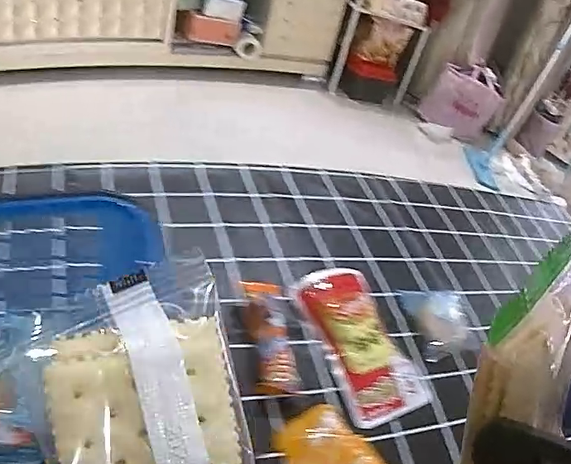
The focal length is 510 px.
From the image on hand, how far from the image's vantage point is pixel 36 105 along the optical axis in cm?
135.5

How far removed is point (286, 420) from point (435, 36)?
183.0 centimetres

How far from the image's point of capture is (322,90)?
188.0 cm

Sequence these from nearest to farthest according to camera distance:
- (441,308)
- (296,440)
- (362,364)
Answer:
(296,440)
(362,364)
(441,308)

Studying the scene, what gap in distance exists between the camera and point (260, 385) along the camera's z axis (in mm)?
366

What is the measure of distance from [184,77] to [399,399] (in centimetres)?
149.6

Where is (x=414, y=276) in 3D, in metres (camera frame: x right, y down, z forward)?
(0.138, 0.042, 0.532)

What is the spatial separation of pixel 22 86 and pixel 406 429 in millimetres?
1514

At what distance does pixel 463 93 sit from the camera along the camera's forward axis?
1841 millimetres

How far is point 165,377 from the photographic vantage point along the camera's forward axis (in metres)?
0.105

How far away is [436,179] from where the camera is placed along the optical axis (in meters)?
1.664

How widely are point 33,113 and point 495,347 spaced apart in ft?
4.832

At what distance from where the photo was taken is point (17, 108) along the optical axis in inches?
52.14

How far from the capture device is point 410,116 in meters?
1.976

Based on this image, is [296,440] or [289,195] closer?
[296,440]

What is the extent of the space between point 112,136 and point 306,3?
0.841 meters

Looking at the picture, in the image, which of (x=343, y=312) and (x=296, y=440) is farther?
(x=343, y=312)

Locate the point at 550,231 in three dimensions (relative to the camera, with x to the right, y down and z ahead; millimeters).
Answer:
(427, -23, 735)

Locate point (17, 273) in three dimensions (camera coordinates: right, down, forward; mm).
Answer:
(-172, 22, 296)

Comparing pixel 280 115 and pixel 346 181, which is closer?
pixel 346 181

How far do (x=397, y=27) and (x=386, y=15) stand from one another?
8.9 centimetres

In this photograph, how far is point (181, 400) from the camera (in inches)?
4.10

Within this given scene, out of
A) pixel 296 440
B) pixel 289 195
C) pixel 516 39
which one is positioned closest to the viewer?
pixel 296 440
